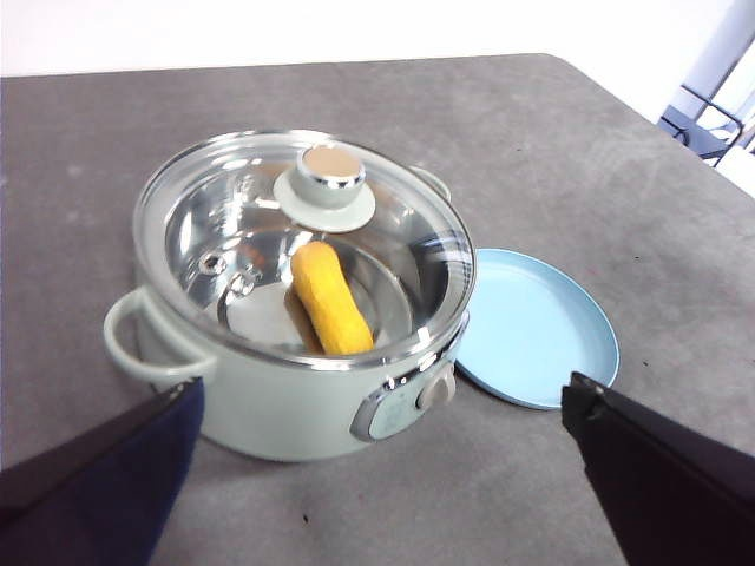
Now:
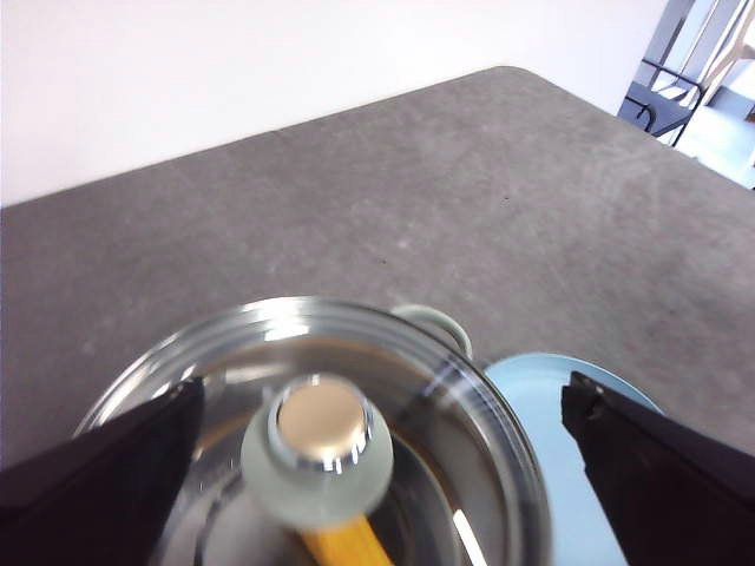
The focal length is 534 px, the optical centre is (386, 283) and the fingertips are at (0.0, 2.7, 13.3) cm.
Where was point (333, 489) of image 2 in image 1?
[329, 212]
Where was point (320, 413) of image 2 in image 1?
[332, 163]
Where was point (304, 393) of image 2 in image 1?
[324, 151]
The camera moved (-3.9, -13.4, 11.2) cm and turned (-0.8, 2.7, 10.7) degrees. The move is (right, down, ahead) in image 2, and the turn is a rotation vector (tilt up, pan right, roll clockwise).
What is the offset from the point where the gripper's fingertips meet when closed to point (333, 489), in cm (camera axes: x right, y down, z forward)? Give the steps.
In image 1: (329, 212)
Lens distortion: small
Corrected for the turn = (329, 212) rotated by (0.8, -2.7, -10.7) degrees = (290, 218)
Parallax in y = 218 - 489 = -271 px
Pixels from centre = 218 - 283 = -65 px
Depth = (focal length * move down - pixels from centre * move ahead) / parallax = (534 * (-13.4) - (-65) * 11.2) / (-271) = (-7155.6 - (-728)) / (-271) = -6427.6 / (-271) = 23.7 cm
Right of the camera = (x - centre x) * depth / focal length = (333 - 386) * 23.7 / 534 = -2.4 cm
Down from the camera = (y - centre y) * depth / focal length = (489 - 283) * 23.7 / 534 = 9.1 cm
Offset = (right, down, depth) - fingertips = (-2.4, 9.1, 23.7) - (0.0, 2.7, 13.3) = (-2.4, 6.4, 10.4) cm
Would the fingertips close on that exact spot? no
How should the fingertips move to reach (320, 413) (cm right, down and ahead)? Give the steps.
In image 1: (332, 163)
Lens distortion: small
Corrected for the turn = (332, 163) rotated by (0.8, -2.7, -10.7) degrees = (284, 169)
Parallax in y = 169 - 413 = -244 px
Pixels from centre = 169 - 283 = -114 px
Depth = (focal length * move down - pixels from centre * move ahead) / parallax = (534 * (-13.4) - (-114) * 11.2) / (-244) = (-7155.6 - (-1276.8)) / (-244) = -5878.8 / (-244) = 24.1 cm
Right of the camera = (x - centre x) * depth / focal length = (320 - 386) * 24.1 / 534 = -3.0 cm
Down from the camera = (y - centre y) * depth / focal length = (413 - 283) * 24.1 / 534 = 5.9 cm
Offset = (right, down, depth) - fingertips = (-3.0, 5.9, 24.1) - (0.0, 2.7, 13.3) = (-3.0, 3.2, 10.8) cm
Would the fingertips close on that exact spot? no
